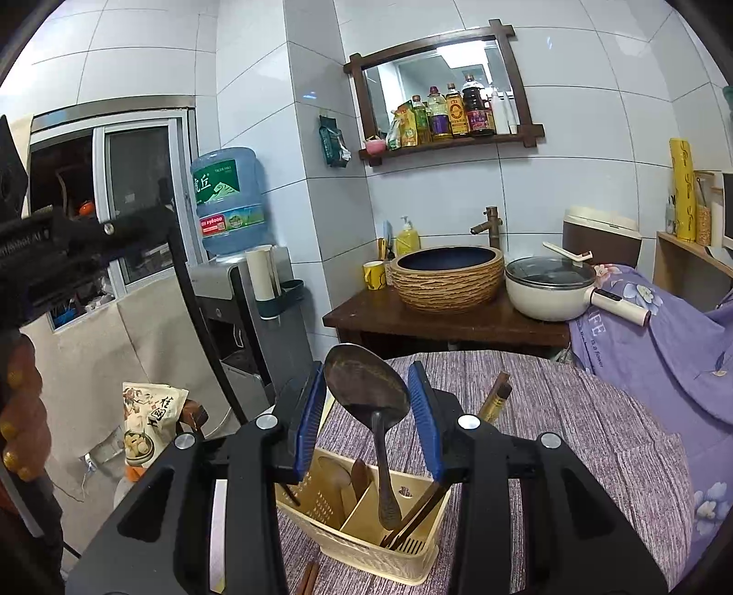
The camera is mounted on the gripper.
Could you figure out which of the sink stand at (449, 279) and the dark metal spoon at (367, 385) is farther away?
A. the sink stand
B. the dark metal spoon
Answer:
A.
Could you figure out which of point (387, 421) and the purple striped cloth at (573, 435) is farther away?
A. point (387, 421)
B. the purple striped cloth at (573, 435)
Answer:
B.
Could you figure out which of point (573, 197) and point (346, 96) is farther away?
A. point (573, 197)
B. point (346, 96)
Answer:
B.
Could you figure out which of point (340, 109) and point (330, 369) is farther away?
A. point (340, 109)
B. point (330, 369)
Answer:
A.
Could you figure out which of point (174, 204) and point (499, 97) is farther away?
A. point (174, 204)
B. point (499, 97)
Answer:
A.
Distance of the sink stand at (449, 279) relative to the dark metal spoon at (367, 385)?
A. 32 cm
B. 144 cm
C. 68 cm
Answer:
C.
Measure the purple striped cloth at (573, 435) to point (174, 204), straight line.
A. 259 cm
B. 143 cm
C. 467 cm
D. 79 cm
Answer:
B.
